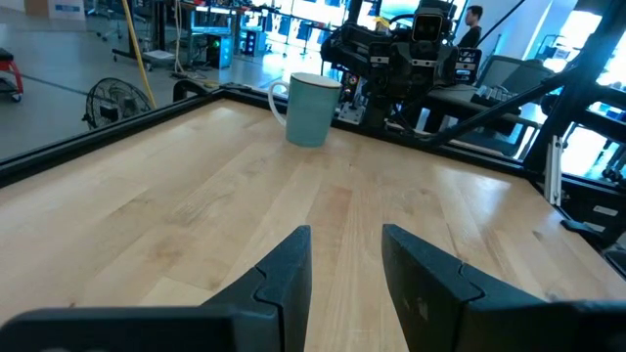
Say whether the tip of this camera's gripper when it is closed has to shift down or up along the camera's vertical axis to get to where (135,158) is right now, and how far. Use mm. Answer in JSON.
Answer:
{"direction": "up", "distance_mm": 47}

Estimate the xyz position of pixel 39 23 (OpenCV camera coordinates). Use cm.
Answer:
(-446.7, -251.9, 508.6)

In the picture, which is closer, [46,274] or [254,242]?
[46,274]

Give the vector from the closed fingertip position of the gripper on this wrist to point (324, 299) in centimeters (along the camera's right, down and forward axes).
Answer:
(-0.2, 8.8, 17.1)

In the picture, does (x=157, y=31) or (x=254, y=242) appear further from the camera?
(x=157, y=31)

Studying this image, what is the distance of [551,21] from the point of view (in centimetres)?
317.9

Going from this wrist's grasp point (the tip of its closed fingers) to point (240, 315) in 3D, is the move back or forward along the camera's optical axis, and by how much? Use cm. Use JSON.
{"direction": "back", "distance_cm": 7.2}

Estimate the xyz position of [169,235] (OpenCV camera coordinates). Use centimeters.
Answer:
(-14.4, 5.5, 31.2)

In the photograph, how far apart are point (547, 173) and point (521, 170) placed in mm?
58

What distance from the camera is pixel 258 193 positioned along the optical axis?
1.372 ft

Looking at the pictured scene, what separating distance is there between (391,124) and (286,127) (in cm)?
29.6

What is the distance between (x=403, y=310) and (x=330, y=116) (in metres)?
0.518

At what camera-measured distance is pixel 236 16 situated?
4593mm

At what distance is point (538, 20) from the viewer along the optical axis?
10.612 ft

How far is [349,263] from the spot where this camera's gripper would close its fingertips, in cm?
23.3

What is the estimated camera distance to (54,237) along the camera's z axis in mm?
279

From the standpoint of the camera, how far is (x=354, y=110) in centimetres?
83.3

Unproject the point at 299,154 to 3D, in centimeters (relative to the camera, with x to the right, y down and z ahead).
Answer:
(-2.8, -4.5, 56.1)

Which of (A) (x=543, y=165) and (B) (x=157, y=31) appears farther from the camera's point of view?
(B) (x=157, y=31)

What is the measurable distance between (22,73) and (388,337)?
167.90 inches

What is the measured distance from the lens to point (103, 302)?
0.766ft

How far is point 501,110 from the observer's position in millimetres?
647

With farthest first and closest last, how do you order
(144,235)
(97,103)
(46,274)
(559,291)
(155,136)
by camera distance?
(97,103), (155,136), (559,291), (144,235), (46,274)

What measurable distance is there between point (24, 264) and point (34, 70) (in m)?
4.205

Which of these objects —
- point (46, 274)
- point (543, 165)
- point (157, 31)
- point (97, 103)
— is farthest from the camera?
point (157, 31)

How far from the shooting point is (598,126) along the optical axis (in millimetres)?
603

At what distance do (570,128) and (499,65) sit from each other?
1779 millimetres
